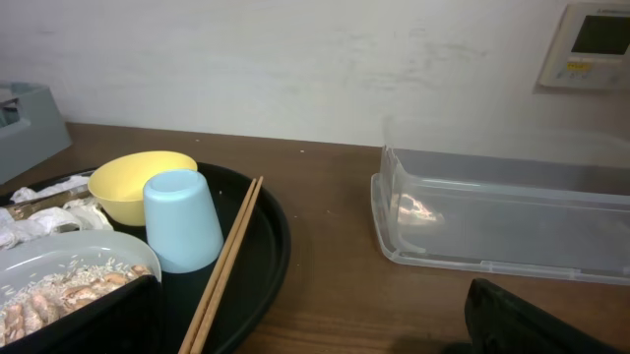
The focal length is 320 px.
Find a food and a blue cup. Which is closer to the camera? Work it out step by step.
Food: at (53, 296), depth ≈ 27.2 cm
Blue cup: at (184, 236), depth ≈ 30.2 cm
Compare the depths: 27.2 < 30.2
Closer: food
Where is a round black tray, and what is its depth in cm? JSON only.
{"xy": [257, 276], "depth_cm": 31.8}
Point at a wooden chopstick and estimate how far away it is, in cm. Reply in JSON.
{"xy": [220, 264], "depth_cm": 31.1}
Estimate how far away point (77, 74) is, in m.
0.605
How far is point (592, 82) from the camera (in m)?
0.512
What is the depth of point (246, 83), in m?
0.583
